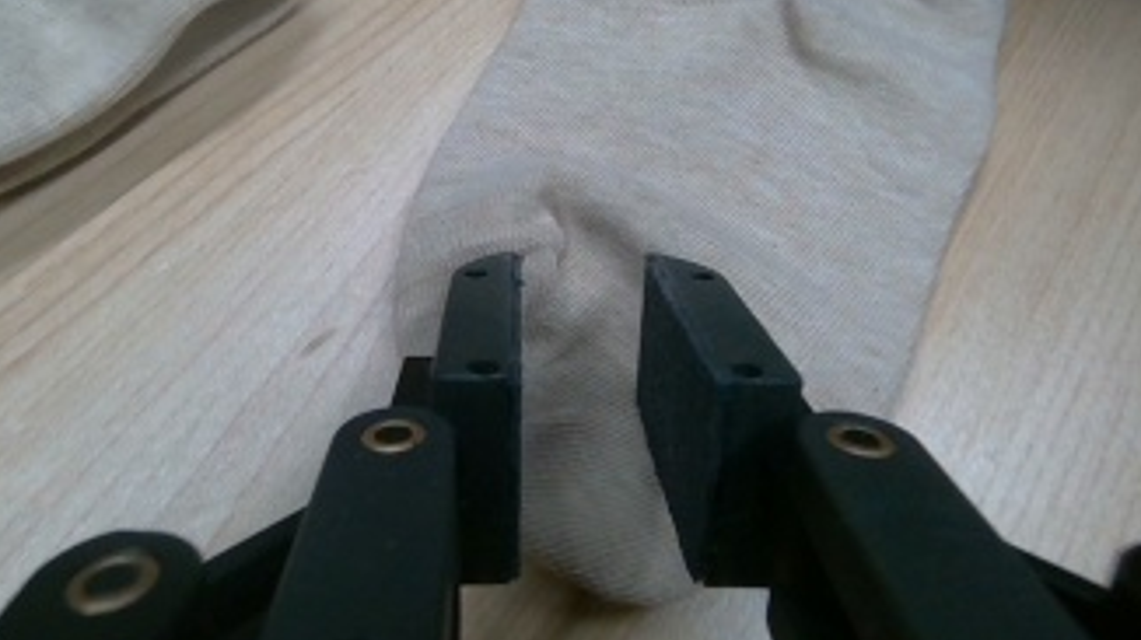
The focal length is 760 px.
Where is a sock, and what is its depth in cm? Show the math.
Location: (726, 117)
Edges: (459, 113), (931, 278)
Size in the image = sqrt((931 - 459)^2 + (278 - 113)^2) = 500 px
Actual size: about 8.3 cm
Depth = focal length * actual size / size in the image = 760 * 8.3 / 500 = 12.6 cm
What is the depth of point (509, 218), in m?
0.11
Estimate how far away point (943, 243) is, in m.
0.13
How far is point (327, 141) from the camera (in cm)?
13.2
